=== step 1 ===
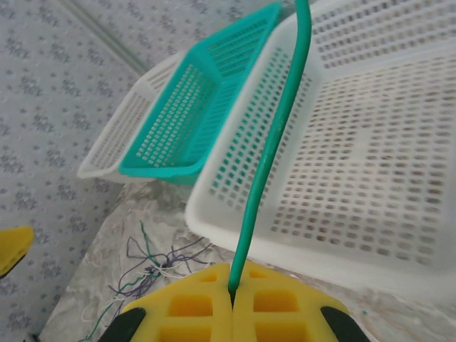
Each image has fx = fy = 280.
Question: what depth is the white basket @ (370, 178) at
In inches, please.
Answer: About 11.9 inches.

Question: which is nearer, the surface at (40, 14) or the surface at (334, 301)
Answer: The surface at (334, 301).

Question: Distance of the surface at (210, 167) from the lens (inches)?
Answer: About 13.0 inches.

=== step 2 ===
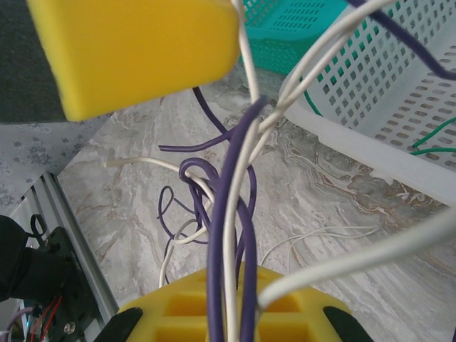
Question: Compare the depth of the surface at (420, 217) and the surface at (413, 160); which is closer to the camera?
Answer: The surface at (413, 160).

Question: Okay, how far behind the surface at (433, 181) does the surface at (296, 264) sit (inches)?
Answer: About 4.6 inches.

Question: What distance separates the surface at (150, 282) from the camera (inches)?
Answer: About 12.9 inches.

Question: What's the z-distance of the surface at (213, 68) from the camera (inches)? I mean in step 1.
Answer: About 25.6 inches.

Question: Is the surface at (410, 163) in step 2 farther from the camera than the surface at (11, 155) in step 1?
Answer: No.

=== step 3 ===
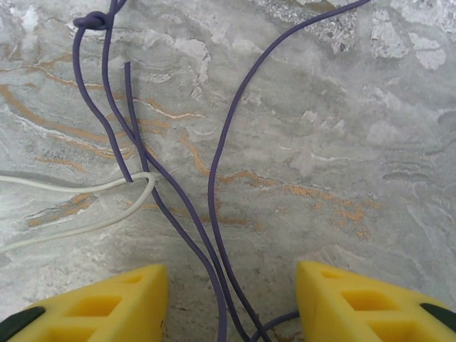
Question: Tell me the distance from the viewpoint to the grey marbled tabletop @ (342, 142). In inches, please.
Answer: About 4.0 inches.

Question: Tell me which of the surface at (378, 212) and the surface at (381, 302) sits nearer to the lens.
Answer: The surface at (381, 302).

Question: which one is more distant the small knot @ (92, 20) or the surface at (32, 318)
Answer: The small knot @ (92, 20).

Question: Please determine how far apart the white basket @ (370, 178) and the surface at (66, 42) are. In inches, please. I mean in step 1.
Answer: About 30.5 inches.

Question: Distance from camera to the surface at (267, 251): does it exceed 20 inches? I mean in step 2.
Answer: No.

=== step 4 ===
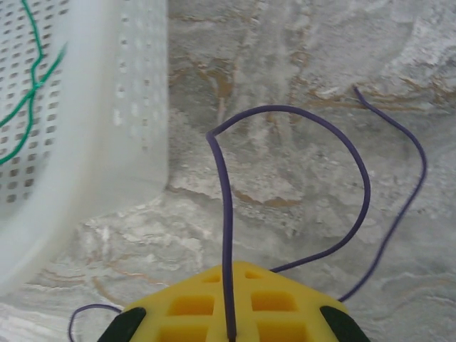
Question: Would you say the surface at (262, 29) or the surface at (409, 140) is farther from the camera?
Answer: The surface at (262, 29).

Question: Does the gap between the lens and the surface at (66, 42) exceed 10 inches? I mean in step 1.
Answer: Yes.

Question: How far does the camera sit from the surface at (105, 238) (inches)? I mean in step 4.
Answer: About 6.9 inches.

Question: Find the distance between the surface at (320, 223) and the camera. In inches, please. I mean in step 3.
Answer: About 3.9 inches.

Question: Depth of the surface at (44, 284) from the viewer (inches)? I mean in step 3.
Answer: About 3.6 inches.

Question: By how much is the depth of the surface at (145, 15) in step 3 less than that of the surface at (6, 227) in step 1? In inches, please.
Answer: 19.6 inches.

